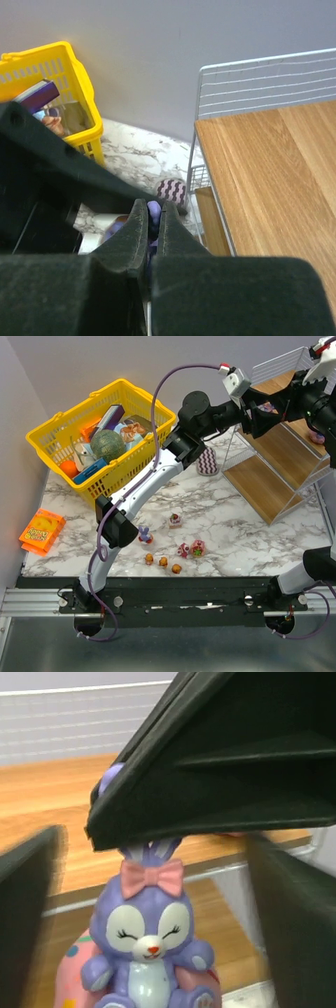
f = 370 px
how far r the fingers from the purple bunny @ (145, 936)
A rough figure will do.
About 41 mm
